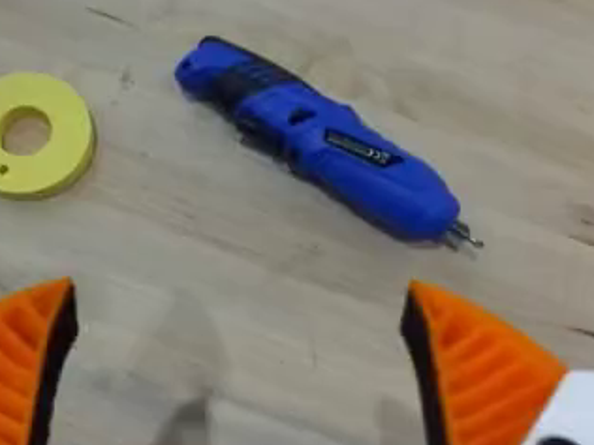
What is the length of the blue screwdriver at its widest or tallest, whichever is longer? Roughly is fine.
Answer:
219 millimetres.
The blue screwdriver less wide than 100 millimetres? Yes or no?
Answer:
Yes.
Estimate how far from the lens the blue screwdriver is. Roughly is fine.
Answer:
427 millimetres.
